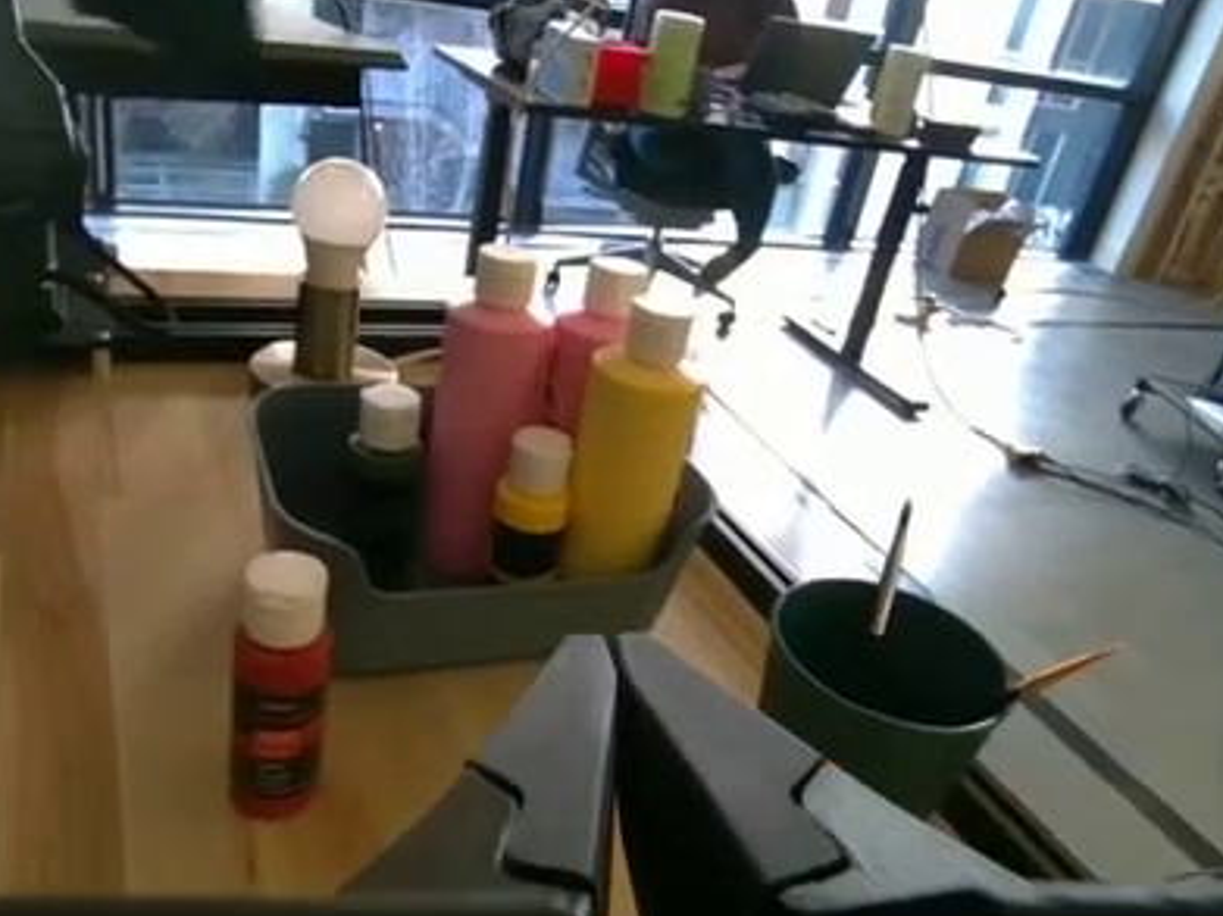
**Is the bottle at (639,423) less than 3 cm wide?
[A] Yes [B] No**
B

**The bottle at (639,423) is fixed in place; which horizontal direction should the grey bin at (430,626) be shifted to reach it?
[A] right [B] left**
A

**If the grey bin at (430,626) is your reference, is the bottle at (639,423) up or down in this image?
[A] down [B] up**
B

